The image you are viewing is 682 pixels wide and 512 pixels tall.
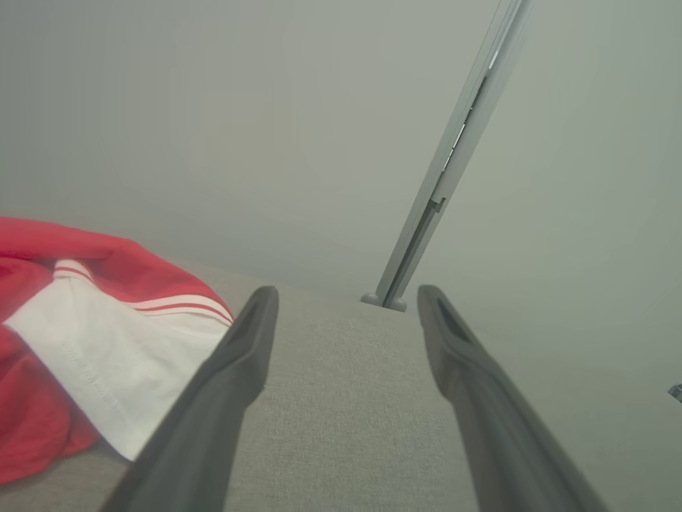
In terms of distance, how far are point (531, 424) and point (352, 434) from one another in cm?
23.5

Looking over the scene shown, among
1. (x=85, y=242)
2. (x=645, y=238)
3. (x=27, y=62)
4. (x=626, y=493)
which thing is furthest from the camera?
(x=645, y=238)

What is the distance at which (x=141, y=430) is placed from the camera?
0.207 m

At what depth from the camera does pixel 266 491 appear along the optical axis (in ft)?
0.690

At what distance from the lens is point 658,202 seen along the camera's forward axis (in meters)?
0.745

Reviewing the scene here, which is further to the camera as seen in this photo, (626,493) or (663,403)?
(663,403)

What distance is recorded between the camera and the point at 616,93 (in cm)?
66.0

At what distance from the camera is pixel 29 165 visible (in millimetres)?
680

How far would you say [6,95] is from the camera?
0.627m

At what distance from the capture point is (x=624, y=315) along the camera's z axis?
86.5 centimetres

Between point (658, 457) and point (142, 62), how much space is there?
0.948m

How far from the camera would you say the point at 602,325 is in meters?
0.877

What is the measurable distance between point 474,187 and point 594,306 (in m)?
0.474

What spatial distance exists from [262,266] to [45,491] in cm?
61.7

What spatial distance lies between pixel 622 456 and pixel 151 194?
2.781 ft

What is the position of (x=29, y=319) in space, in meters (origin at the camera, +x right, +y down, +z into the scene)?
(-0.162, 0.033, 0.180)

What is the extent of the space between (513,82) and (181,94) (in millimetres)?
615

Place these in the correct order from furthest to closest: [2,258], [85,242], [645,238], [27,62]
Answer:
[645,238] > [27,62] > [85,242] > [2,258]

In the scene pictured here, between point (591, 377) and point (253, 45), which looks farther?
point (253, 45)

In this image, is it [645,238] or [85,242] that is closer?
[85,242]

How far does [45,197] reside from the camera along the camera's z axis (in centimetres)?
70.6

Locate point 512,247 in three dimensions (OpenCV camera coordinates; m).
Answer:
(0.397, -0.019, 0.790)

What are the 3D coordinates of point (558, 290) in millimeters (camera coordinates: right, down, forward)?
(541, 85, 835)
